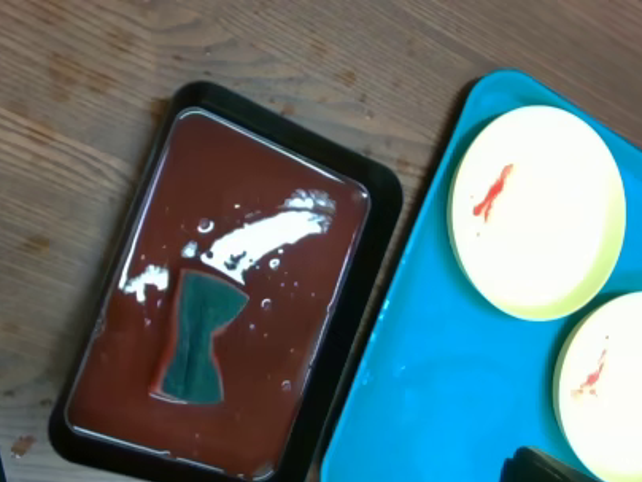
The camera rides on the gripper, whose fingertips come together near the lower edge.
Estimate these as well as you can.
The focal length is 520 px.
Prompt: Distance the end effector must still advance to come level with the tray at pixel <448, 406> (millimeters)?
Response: 292 mm.

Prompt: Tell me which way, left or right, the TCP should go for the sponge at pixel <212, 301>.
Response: Left.

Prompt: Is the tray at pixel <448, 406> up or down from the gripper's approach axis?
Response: Down.

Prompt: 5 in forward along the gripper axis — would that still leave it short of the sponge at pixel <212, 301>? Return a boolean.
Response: True

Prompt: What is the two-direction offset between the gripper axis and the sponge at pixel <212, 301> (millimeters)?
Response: Left by 32 mm; down by 109 mm.

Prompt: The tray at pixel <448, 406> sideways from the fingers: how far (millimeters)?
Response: Right by 171 mm.

